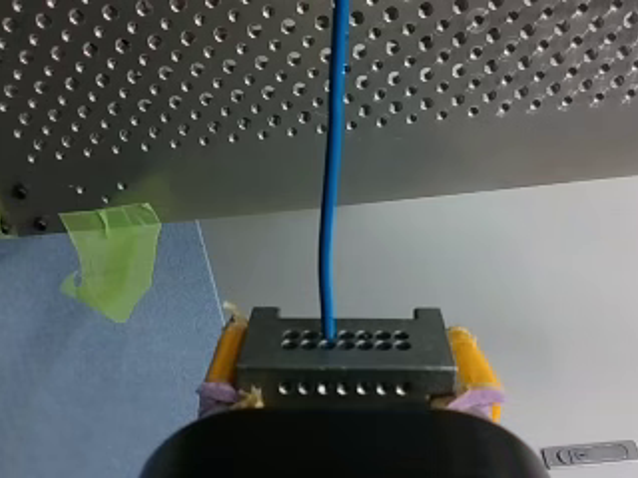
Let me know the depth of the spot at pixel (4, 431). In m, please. 0.622 meters
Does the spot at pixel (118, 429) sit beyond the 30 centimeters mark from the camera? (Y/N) Y
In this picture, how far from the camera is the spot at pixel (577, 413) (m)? 0.764 meters
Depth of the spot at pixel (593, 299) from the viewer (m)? 0.678 meters
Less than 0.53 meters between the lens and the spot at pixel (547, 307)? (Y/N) N
